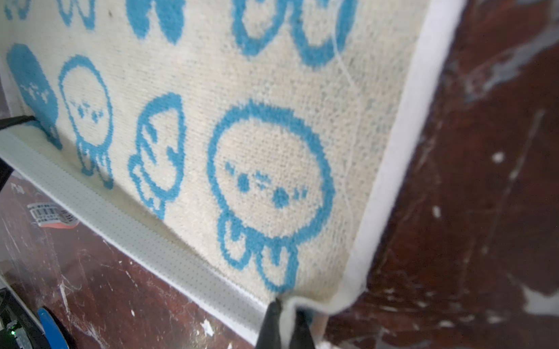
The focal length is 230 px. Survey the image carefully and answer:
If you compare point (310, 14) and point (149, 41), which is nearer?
point (310, 14)

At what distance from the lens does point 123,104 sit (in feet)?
0.36

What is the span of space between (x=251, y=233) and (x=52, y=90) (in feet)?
0.50

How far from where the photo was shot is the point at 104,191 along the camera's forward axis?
139 millimetres

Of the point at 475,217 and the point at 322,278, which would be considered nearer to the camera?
the point at 475,217

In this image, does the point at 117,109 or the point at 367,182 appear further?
the point at 117,109

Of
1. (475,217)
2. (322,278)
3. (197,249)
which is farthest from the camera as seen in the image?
(197,249)

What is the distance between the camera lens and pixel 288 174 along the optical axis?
0.08 metres

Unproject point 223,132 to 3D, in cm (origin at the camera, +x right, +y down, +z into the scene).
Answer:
(-2.1, -1.5, 8.5)

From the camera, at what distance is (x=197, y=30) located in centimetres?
7.9

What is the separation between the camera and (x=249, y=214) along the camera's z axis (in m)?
0.09

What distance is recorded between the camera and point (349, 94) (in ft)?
0.21

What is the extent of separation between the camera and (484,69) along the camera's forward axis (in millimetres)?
54

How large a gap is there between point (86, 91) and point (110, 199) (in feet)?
0.18

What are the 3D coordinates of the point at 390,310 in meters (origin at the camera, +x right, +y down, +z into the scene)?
(0.038, 0.044, 0.076)

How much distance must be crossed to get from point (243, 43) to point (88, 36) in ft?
0.29

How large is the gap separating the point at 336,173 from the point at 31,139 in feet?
0.67

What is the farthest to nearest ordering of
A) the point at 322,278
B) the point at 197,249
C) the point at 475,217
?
the point at 197,249
the point at 322,278
the point at 475,217

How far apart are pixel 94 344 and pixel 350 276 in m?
0.29

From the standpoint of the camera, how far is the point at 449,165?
0.200ft

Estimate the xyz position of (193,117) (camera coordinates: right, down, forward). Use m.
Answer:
(-0.033, -0.020, 0.090)

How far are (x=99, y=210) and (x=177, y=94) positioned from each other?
9.1cm

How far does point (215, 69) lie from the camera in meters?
0.08
